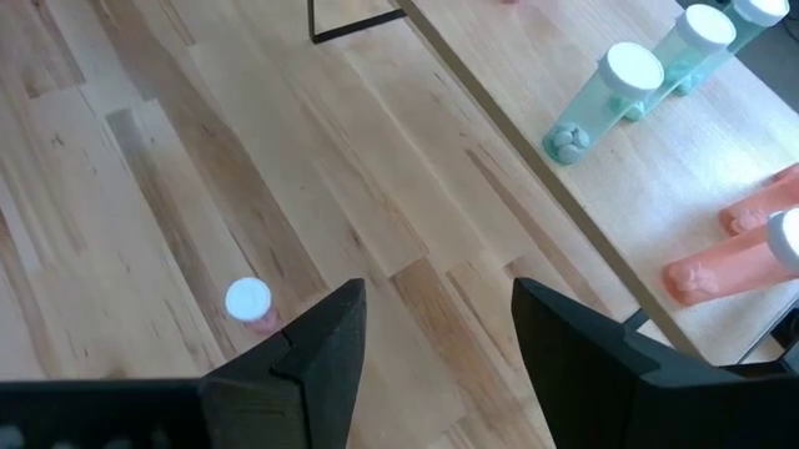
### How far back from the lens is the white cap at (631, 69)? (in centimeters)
~17 centimeters.

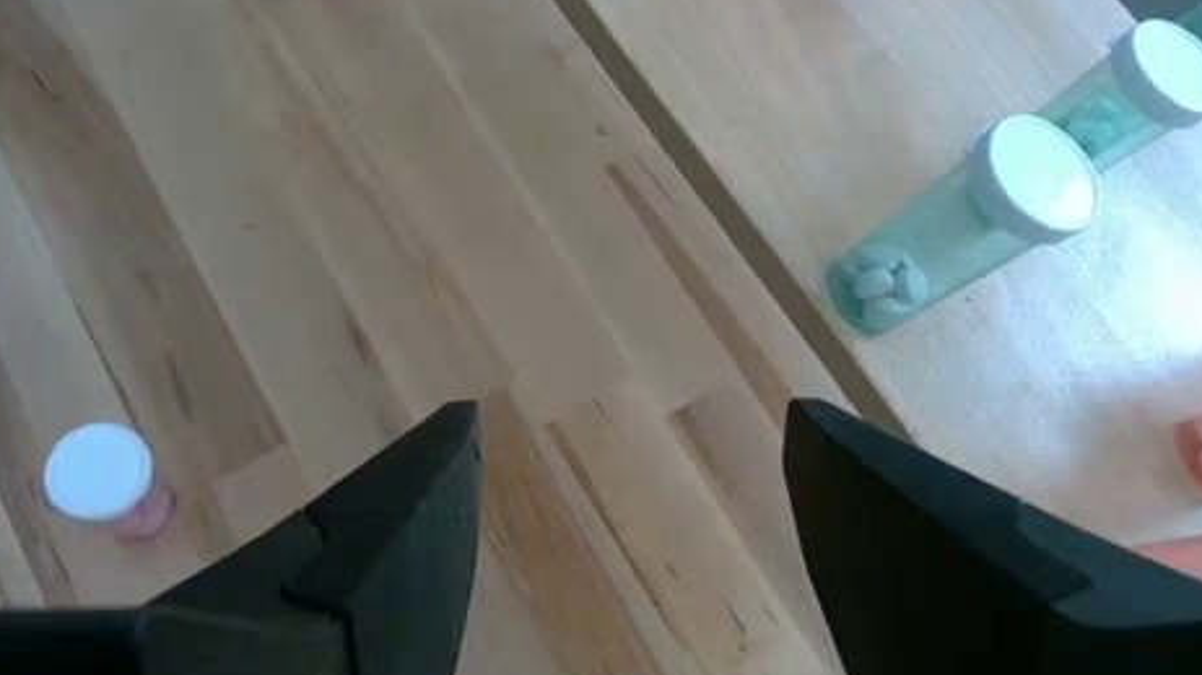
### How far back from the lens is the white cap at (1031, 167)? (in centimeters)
~16 centimeters.

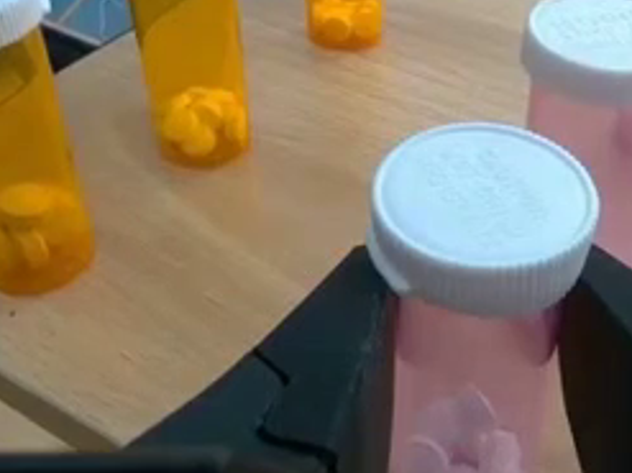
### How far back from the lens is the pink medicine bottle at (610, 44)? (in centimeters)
~13 centimeters.

